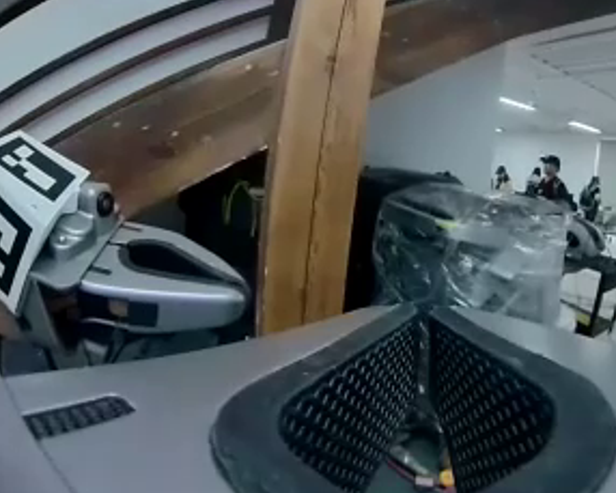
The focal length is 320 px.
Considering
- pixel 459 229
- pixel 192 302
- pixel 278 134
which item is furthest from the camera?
pixel 459 229

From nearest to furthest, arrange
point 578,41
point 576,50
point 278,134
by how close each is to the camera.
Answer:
point 278,134 → point 578,41 → point 576,50

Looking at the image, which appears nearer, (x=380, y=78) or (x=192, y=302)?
(x=192, y=302)

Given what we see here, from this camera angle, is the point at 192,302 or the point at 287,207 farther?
the point at 287,207

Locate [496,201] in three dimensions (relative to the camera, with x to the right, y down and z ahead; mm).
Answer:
(609, -125, 943)

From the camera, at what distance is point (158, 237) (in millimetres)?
267

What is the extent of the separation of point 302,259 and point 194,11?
69.11 inches

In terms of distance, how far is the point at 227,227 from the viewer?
1109mm

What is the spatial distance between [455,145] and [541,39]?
130.6 centimetres

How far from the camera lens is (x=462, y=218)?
893 mm

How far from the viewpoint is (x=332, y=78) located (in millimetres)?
510

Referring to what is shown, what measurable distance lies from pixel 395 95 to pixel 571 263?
191.0 centimetres

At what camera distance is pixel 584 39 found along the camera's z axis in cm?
161.6

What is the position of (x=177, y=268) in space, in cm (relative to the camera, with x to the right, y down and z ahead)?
(-10.0, 1.9, 26.6)

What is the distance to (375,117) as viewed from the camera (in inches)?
76.47

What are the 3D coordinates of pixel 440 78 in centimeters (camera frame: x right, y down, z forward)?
(89.4, -117.5, 195.0)

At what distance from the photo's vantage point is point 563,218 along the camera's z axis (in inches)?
38.71

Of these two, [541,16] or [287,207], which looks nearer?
[287,207]

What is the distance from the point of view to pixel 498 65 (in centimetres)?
205.4

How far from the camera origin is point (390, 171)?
2.021 metres

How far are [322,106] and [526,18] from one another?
788 mm

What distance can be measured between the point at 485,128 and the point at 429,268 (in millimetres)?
1878

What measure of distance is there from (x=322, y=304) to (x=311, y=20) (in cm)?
51.2
